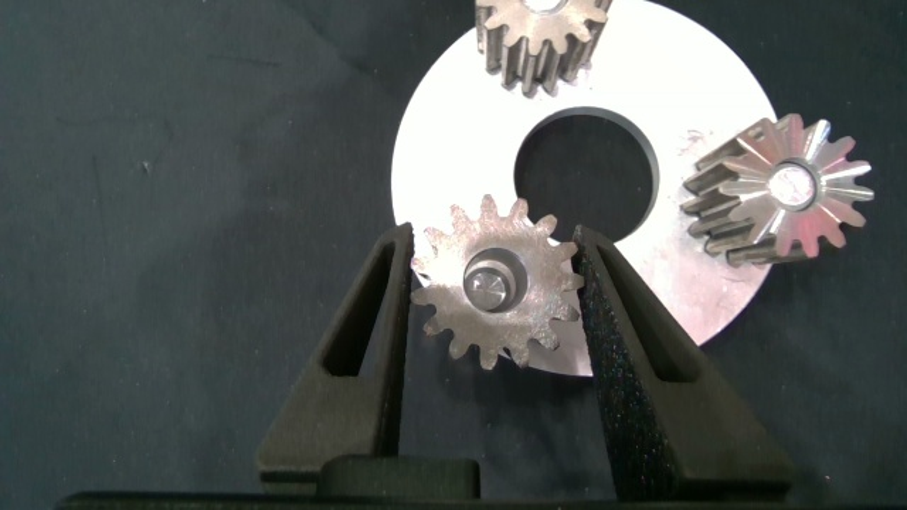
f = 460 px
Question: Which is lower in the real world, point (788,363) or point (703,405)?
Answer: point (788,363)

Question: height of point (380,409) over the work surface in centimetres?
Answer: 10.1

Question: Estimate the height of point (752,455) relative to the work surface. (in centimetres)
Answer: 10.3

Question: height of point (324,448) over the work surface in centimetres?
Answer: 10.6

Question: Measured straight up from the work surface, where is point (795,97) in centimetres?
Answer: 0.0

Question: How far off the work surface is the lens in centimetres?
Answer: 17.3

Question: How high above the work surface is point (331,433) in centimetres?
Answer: 10.5

